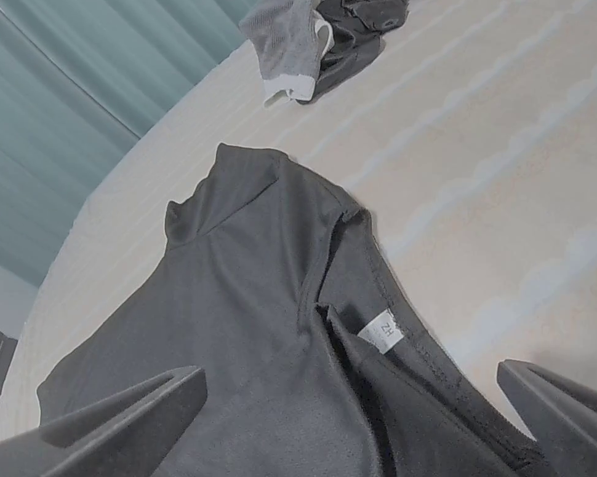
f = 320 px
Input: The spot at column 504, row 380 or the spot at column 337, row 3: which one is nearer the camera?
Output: From the camera's viewpoint, the closer of the spot at column 504, row 380 and the spot at column 337, row 3 is the spot at column 504, row 380.
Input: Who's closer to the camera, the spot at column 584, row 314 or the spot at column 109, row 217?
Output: The nearer to the camera, of the spot at column 584, row 314 and the spot at column 109, row 217, is the spot at column 584, row 314.
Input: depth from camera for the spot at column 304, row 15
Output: From the lens, the spot at column 304, row 15 is about 34.1 centimetres away.
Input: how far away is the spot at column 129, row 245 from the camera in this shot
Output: The depth at the spot at column 129, row 245 is 53.3 centimetres.
